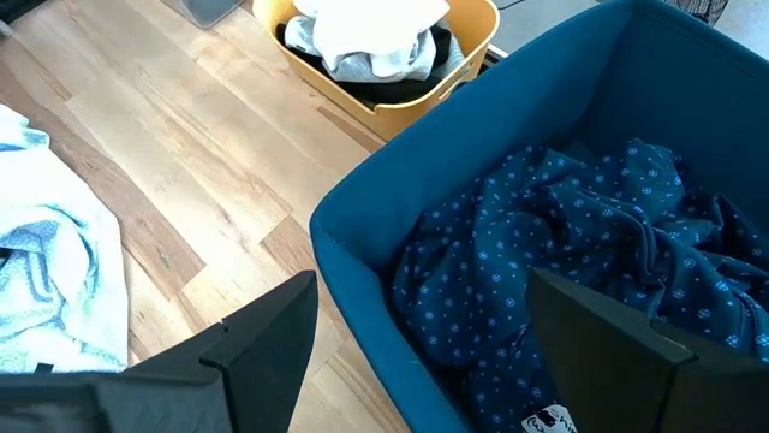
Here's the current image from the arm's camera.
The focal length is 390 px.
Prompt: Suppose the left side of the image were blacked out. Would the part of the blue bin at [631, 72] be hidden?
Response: No

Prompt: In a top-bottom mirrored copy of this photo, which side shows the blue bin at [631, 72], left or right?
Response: Right

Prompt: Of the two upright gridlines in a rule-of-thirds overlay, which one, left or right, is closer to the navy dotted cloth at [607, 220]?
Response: Right

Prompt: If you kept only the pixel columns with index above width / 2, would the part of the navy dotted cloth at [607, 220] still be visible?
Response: Yes

